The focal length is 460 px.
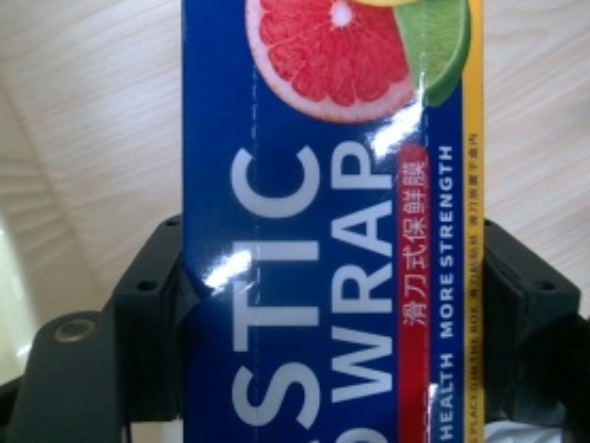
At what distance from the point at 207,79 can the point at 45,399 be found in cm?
5.4

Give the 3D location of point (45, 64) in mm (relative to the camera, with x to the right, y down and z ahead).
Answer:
(-153, -96, 275)

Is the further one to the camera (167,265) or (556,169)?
(556,169)

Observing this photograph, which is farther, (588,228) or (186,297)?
(588,228)

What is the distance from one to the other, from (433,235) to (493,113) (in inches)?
12.19

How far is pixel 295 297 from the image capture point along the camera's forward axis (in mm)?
80

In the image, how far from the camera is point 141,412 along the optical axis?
0.249ft

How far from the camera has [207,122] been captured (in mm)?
79

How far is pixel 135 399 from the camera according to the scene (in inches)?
2.97

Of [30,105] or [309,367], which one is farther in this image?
[30,105]

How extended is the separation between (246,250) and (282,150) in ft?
0.060

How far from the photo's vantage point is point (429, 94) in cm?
8.1

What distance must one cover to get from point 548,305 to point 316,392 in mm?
40

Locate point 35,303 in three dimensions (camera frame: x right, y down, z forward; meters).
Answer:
(-0.168, 0.053, 0.291)

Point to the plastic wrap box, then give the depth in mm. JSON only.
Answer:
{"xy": [333, 216], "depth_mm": 80}

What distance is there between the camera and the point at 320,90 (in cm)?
8.0

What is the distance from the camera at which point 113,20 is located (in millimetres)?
281

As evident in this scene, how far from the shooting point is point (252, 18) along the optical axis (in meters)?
0.079
